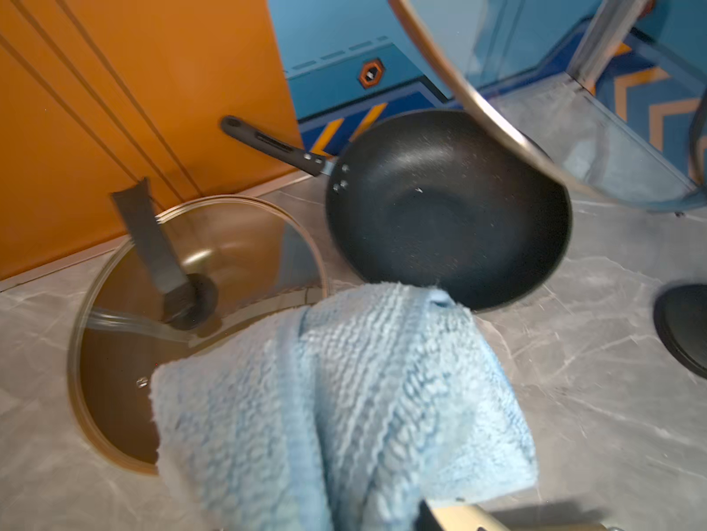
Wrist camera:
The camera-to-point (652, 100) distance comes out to 55.4 centimeters.
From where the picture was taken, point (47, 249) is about 49.8 centimeters away.
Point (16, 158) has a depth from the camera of 37.0 centimeters.
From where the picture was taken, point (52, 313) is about 45.0 centimeters away.
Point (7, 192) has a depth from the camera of 39.7 centimeters.
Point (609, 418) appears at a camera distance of 35.9 centimeters.
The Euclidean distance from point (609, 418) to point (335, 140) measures 54.2 centimeters.
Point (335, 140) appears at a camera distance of 55.3 centimeters.
